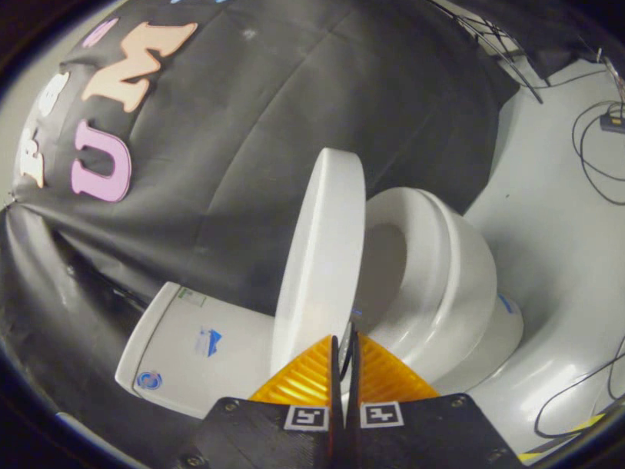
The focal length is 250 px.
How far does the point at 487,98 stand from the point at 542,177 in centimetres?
35.5

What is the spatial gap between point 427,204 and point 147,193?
82.3 cm

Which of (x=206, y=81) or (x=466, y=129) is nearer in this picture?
(x=206, y=81)

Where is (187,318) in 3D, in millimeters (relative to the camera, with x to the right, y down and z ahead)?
(-272, 201, 466)

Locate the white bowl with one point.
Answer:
(491, 331)

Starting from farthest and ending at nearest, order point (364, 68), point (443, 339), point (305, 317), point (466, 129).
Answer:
point (466, 129)
point (364, 68)
point (443, 339)
point (305, 317)

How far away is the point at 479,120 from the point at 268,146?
0.65m

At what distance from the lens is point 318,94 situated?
551 mm

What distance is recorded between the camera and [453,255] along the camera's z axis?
0.700 ft

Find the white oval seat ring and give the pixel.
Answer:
(441, 262)

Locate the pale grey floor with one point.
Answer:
(568, 262)

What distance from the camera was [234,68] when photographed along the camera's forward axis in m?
0.51

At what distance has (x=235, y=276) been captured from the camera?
851 mm

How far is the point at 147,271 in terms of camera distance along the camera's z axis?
76.0 cm

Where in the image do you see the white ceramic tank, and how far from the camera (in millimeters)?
(184, 347), 395 millimeters

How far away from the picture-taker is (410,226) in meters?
0.28

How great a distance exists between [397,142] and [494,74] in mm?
576

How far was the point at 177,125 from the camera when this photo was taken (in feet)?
1.94

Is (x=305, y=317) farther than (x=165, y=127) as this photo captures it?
No

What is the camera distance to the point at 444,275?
211 millimetres

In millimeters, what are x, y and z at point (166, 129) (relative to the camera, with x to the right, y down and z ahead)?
(-444, -353, 595)
